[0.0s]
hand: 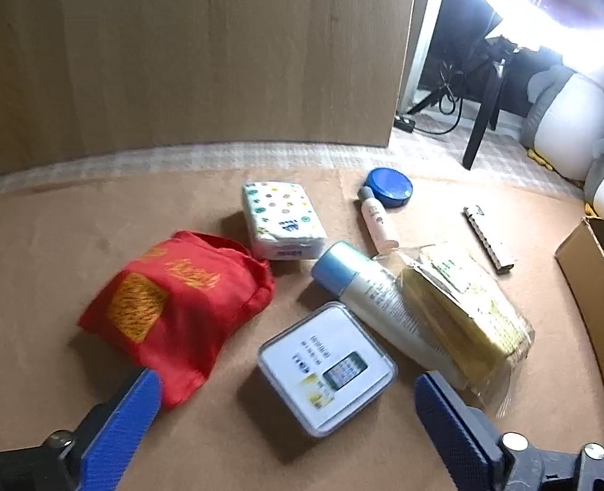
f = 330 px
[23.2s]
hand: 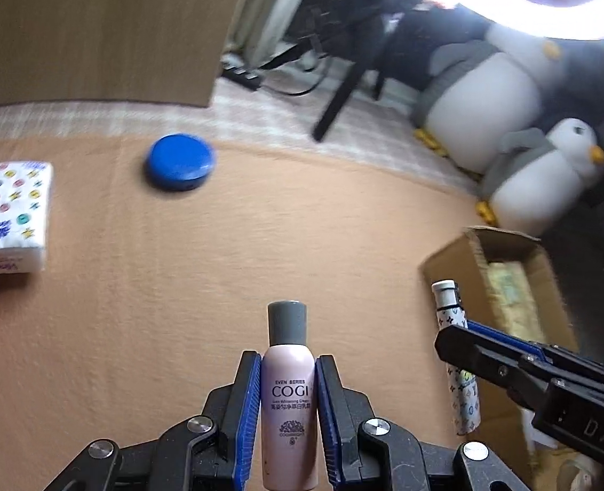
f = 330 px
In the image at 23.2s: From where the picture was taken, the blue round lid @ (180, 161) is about 0.224 m away.
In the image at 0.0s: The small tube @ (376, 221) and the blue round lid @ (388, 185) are 0.060 m apart.
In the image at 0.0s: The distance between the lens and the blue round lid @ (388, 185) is 0.323 m.
